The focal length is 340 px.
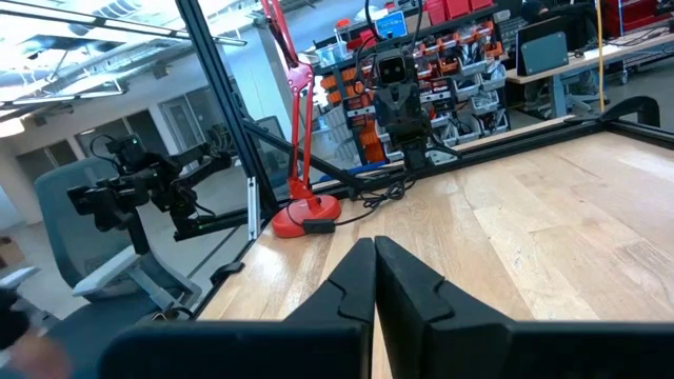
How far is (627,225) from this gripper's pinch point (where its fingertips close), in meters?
0.418

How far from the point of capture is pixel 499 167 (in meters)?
0.665

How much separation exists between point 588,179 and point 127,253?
1248 mm

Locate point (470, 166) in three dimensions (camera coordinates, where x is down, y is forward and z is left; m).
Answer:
(-0.053, 0.717, -0.278)

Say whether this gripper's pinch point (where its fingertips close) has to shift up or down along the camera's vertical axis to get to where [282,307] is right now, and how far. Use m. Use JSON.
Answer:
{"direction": "down", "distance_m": 0.135}

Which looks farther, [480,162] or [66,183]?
[66,183]

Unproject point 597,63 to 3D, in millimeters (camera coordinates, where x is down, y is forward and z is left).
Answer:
(-728, 1907, -1466)

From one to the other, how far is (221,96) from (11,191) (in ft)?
18.508

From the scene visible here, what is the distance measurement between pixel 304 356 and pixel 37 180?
1.804 m

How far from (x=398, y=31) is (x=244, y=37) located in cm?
325.0

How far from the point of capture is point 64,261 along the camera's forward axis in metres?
1.420

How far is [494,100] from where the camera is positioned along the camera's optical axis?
216.0cm

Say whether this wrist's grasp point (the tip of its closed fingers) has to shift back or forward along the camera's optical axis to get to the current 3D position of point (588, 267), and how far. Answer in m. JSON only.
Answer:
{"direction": "forward", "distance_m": 0.231}

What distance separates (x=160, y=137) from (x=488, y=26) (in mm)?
4553

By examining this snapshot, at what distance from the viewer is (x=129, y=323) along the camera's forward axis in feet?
3.855

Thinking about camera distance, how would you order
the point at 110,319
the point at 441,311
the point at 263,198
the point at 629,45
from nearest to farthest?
the point at 441,311, the point at 263,198, the point at 110,319, the point at 629,45

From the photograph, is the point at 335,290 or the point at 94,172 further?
the point at 94,172

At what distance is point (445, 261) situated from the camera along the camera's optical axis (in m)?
0.430

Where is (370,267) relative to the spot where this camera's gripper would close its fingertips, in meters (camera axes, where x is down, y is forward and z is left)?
(-0.001, -0.029, 0.003)

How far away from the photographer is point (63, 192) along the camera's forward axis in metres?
1.370

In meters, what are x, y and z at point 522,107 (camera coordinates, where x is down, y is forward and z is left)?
(-0.958, 3.847, -2.095)

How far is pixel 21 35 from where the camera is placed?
355.7 cm

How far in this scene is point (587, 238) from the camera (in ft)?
1.259

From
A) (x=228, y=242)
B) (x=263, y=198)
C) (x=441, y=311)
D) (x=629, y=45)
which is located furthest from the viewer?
(x=228, y=242)

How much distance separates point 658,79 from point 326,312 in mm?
4833

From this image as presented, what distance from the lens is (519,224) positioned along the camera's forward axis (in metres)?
0.453

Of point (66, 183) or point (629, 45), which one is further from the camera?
point (629, 45)
